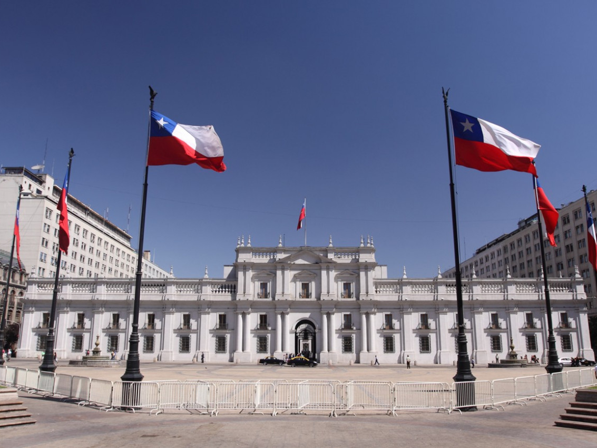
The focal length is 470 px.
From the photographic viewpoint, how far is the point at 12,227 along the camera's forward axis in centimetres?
7253

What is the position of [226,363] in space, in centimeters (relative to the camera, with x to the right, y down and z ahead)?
(-841, 1635, 5457)

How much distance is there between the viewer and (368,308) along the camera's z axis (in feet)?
190

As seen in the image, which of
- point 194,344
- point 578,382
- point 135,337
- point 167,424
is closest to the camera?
point 167,424

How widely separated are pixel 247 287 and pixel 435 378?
101ft

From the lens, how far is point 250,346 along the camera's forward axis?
57441 mm

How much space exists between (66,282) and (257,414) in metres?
51.4

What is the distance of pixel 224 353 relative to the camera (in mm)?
57499

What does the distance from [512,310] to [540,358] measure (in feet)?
20.7

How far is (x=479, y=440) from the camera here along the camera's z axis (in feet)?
40.6

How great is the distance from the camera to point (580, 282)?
57169 millimetres

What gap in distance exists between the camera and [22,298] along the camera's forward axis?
59.8 meters

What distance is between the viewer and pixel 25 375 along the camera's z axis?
73.5 ft

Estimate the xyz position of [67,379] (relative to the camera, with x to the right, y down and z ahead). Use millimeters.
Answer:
(-9761, 6573, 19974)

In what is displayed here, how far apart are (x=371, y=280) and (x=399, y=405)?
138 feet

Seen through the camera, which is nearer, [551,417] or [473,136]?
[551,417]

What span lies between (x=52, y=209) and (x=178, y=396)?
70654 millimetres

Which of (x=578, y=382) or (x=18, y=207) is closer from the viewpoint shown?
(x=578, y=382)

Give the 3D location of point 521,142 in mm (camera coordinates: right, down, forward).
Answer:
(9513, -3485, 19533)

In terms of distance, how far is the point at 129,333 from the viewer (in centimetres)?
5793

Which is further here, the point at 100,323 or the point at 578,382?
the point at 100,323

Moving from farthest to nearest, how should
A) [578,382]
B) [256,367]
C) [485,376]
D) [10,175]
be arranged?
[10,175] > [256,367] > [485,376] > [578,382]

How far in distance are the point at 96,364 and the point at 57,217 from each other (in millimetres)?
42242
